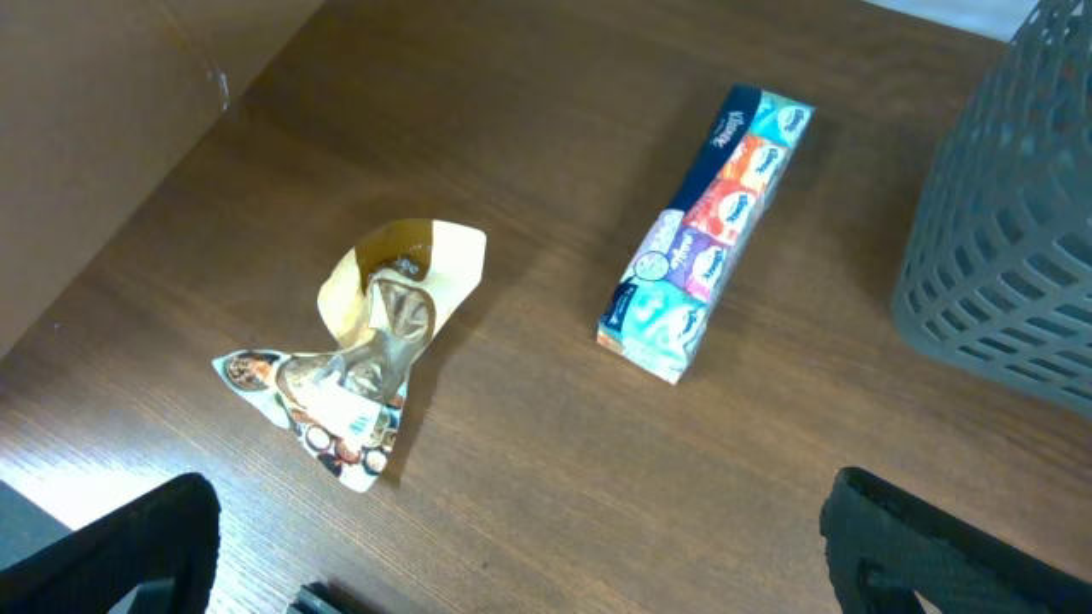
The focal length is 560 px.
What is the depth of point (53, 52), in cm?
42.1
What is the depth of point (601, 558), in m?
0.398
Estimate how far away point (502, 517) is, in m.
0.412
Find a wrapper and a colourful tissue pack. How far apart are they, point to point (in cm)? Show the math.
Wrapper: at (328, 394), depth: about 40.7 cm
Colourful tissue pack: at (654, 321), depth: about 39.9 cm
Offset in the image plane: about 24.4 cm
Depth offset = 40.7 - 39.9 = 0.8 cm
Distance = sqrt(offset in the image plane^2 + depth offset^2) = sqrt(24.4^2 + 0.8^2) = 24.4 cm
